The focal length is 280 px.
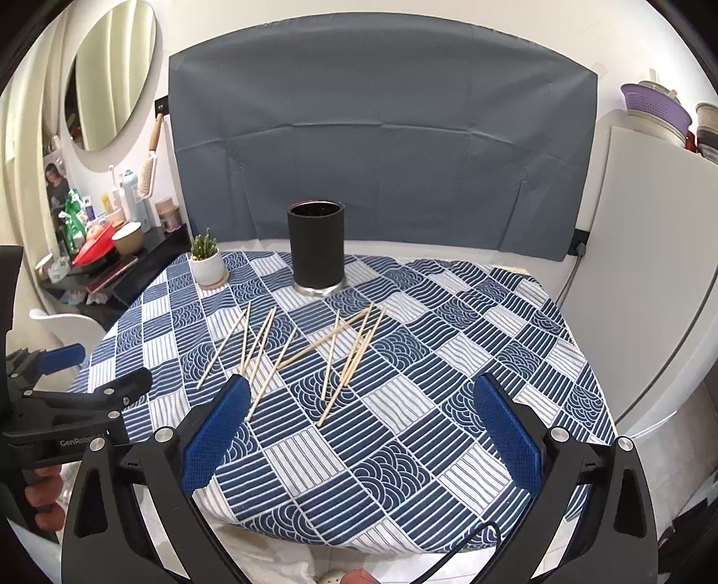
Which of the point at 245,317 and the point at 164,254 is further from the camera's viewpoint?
the point at 164,254

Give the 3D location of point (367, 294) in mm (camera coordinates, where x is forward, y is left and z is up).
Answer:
(554, -21, 10)

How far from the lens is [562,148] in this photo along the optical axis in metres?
0.494

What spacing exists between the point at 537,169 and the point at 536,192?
65 millimetres

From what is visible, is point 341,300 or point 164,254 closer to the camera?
point 341,300

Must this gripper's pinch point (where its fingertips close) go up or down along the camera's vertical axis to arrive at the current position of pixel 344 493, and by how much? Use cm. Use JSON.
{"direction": "down", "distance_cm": 17.9}

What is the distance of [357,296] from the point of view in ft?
1.786

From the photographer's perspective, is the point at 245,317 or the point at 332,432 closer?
the point at 332,432

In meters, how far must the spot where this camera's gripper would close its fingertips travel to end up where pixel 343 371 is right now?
0.276

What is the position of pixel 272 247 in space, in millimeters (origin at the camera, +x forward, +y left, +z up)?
(759, 244, 148)

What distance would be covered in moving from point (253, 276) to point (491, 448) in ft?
1.866

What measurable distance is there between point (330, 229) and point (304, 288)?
0.444 ft

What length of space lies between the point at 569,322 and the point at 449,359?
0.645 metres

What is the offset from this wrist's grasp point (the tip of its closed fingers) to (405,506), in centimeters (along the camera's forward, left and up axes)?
(10.8, -5.2, -19.2)

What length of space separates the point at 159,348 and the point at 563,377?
725 millimetres

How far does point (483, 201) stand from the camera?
0.623 m

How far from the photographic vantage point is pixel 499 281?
0.586 meters

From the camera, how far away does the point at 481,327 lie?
1.550 ft

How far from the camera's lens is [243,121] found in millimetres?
542

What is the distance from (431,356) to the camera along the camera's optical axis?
423mm

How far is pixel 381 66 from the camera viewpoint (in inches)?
17.81

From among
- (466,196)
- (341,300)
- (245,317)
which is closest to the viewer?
(245,317)

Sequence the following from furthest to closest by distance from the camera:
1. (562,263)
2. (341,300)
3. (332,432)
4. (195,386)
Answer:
(562,263)
(341,300)
(195,386)
(332,432)

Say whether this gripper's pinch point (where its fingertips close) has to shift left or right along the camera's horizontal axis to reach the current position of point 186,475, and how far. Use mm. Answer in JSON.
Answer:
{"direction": "left", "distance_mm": 49}

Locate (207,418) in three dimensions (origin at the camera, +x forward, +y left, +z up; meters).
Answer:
(0.076, 0.050, -0.040)

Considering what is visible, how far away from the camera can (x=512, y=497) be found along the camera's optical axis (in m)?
0.226

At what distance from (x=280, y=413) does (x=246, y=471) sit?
9.4 cm
